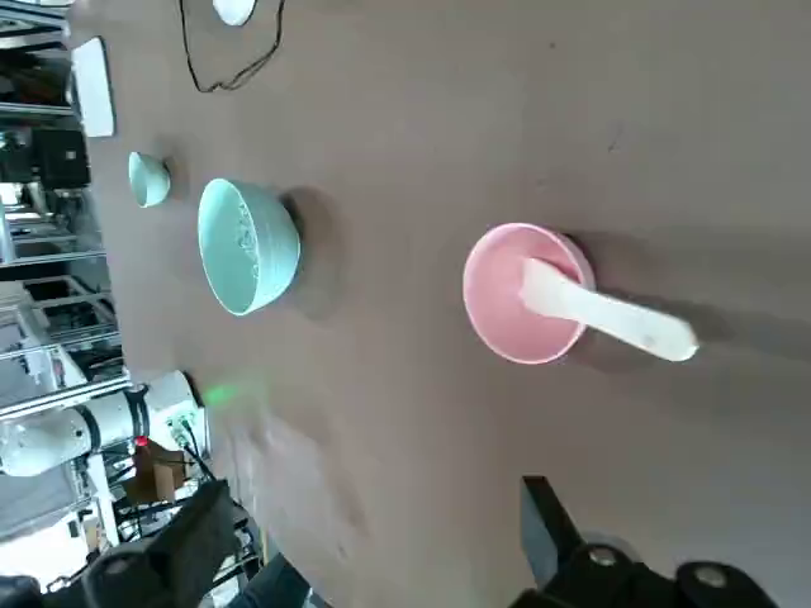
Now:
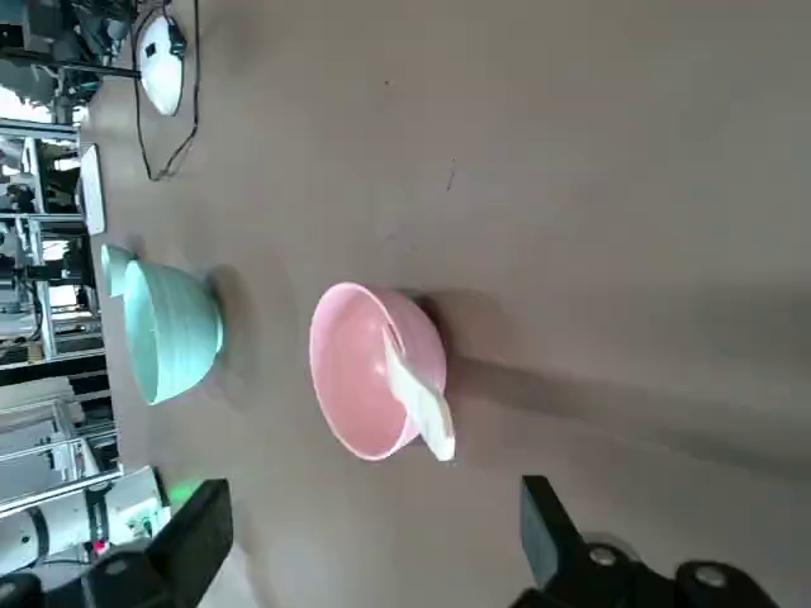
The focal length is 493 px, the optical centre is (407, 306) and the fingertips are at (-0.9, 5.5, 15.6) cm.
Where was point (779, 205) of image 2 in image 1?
out of view
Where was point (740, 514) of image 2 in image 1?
out of view
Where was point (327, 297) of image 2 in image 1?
[495, 231]
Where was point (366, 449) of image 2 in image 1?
[523, 355]
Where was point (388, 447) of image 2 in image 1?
[549, 354]
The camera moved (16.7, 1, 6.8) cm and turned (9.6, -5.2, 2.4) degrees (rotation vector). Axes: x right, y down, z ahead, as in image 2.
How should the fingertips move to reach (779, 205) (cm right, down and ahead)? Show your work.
Same point in image 1: out of view, so can't triangulate
Depth ≈ 18.6 cm
Right of the camera ≈ 14.2 cm
Down from the camera ≈ -3.8 cm
From the fingertips = (right, down, depth) − fingertips = (14.2, -3.8, 18.6) − (-0.9, 5.5, 15.6) = (15.1, -9.3, 3.0) cm
Between the fingers? no
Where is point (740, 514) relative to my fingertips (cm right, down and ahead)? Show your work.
Same point in image 1: out of view, so can't triangulate
Depth ≈ 20.9 cm
Right of the camera ≈ 14.3 cm
Down from the camera ≈ 9.0 cm
From the fingertips = (right, down, depth) − fingertips = (14.3, 9.0, 20.9) − (-0.9, 5.5, 15.6) = (15.2, 3.5, 5.3) cm
Between the fingers? no
